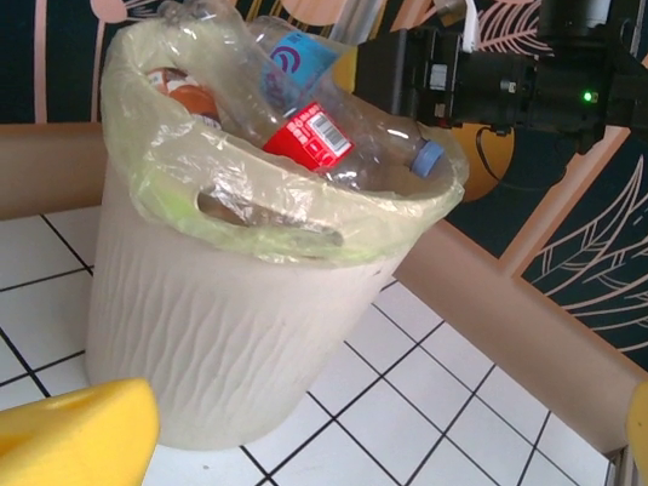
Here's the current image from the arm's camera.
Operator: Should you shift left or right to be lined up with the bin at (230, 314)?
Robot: left
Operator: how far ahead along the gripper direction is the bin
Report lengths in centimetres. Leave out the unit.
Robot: 17
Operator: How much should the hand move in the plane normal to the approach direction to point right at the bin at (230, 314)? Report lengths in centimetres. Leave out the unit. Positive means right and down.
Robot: (-10, 11)
